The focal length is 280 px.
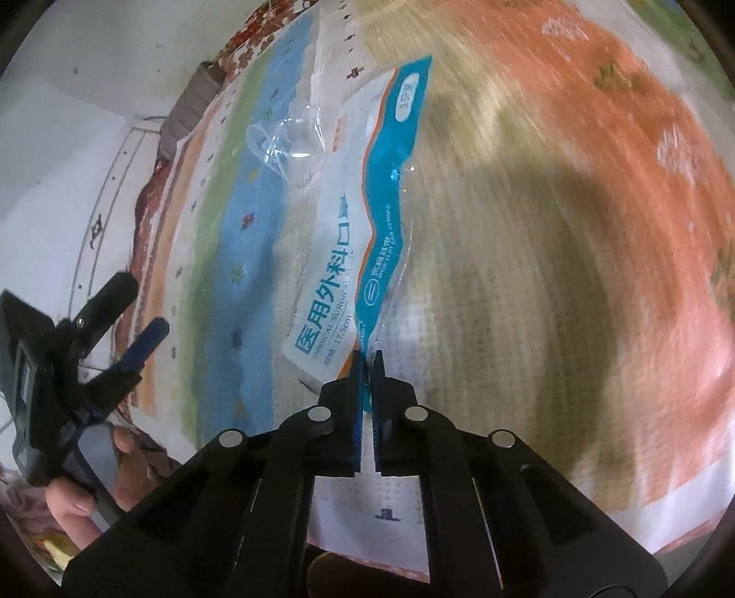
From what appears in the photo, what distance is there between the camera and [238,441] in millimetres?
60

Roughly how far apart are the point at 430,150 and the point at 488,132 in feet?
0.119

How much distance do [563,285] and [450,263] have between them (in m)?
0.053

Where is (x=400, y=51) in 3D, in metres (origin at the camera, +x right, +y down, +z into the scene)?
(0.033, -0.219, 0.188)

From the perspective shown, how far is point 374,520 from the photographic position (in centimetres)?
11.0

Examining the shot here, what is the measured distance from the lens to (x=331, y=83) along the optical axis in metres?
0.236

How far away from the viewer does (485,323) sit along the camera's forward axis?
0.110 meters

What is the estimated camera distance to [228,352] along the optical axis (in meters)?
0.224

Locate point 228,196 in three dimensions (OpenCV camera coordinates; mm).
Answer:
(-169, -118, 309)

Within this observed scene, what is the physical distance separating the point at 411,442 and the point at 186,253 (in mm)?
413

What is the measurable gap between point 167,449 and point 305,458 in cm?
42.7

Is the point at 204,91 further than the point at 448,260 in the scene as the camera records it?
Yes

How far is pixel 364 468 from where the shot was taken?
120 millimetres

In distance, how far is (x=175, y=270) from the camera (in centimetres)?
37.8

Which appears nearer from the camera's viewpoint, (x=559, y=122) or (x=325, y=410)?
(x=325, y=410)

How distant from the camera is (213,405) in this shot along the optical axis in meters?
0.224

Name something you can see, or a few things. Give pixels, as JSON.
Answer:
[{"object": "mask package", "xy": [348, 221]}]

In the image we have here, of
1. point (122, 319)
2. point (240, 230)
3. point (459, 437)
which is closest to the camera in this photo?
point (459, 437)
